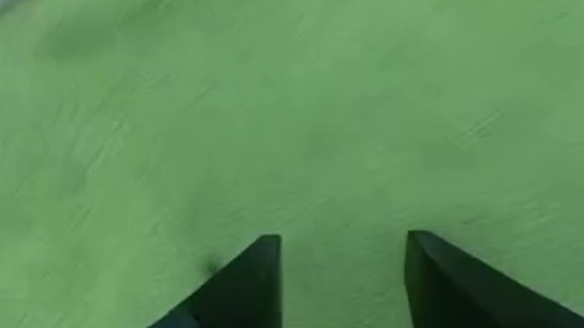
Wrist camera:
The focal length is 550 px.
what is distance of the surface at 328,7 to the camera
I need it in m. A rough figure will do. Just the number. 0.13
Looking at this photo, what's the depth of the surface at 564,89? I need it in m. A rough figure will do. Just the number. 0.12
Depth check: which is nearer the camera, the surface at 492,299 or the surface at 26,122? surface at 492,299
